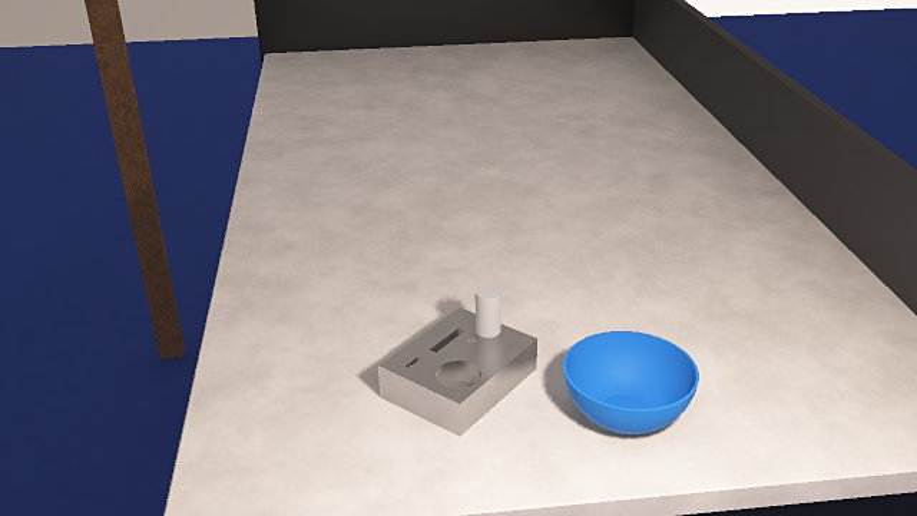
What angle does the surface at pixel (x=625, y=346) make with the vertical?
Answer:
15 deg.
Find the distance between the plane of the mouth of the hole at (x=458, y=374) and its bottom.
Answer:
1.0 in.
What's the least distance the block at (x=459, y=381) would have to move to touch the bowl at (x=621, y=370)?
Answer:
1.9 in.
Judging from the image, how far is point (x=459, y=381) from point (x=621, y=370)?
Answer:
6.7 in.
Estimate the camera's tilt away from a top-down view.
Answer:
61 deg.
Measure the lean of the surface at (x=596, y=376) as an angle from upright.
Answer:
40 deg.
